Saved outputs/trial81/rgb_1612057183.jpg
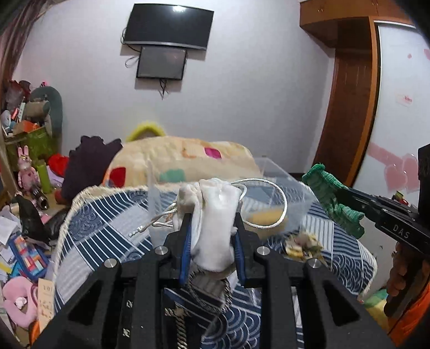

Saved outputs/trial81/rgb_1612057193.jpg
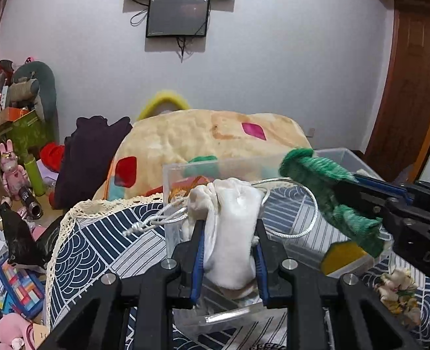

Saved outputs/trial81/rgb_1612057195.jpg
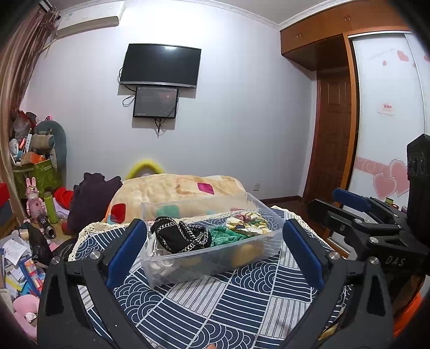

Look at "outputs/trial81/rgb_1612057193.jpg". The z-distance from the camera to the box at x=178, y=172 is 0.212 m.
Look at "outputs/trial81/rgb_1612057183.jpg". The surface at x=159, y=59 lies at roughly 1.098 m from the camera.
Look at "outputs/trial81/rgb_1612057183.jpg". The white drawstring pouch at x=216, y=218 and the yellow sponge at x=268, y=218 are 0.149 m apart.
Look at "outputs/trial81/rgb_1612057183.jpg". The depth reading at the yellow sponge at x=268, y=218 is 0.220 m.
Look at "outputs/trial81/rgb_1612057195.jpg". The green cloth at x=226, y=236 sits 0.258 m from the camera.
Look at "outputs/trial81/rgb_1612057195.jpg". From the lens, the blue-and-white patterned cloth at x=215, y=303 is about 0.184 m away.
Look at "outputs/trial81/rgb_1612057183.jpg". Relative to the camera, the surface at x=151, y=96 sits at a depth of 1.294 m.
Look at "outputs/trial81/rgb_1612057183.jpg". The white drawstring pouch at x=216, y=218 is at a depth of 0.095 m.
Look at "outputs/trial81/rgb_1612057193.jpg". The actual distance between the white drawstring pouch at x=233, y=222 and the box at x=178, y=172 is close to 0.129 m.
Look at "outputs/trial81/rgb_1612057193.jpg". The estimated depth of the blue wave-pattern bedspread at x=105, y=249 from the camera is 0.204 m.
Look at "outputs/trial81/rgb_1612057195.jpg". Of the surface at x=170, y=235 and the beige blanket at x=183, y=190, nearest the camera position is the surface at x=170, y=235.
